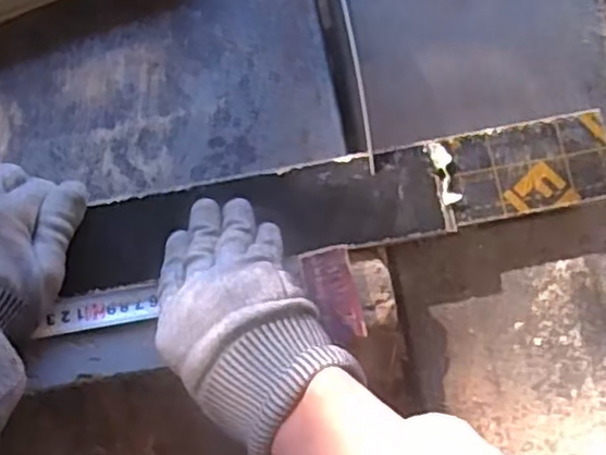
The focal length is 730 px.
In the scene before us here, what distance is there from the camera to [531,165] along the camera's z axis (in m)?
0.521

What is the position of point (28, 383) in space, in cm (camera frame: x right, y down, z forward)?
(-17.9, 10.2, 46.9)

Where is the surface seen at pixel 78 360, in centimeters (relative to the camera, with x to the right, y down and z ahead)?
(-14.9, 8.9, 47.8)

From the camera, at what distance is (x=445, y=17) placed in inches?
22.57

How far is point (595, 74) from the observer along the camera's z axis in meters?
0.574

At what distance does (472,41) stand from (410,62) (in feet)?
0.170

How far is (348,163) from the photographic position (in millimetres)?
504

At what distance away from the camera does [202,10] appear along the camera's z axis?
0.571m

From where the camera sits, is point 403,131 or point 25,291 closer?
point 25,291

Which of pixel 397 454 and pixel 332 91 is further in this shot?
pixel 332 91

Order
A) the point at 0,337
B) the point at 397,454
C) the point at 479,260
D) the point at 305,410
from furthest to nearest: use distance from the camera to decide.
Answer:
1. the point at 479,260
2. the point at 0,337
3. the point at 305,410
4. the point at 397,454

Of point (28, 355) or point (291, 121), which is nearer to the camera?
point (28, 355)

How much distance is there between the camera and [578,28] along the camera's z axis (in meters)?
0.578

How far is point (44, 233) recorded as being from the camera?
46.3 cm

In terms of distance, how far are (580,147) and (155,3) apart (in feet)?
1.110

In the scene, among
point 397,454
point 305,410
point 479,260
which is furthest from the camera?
point 479,260

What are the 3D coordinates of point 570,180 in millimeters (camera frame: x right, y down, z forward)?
(186, -33, 521)

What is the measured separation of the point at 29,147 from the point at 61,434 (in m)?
0.228

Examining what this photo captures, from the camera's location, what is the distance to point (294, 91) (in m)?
0.562

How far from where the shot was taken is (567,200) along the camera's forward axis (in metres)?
0.520

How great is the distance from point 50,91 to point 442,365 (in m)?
0.364

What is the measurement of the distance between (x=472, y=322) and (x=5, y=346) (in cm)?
32.4

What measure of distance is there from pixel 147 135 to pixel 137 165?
2.5 centimetres
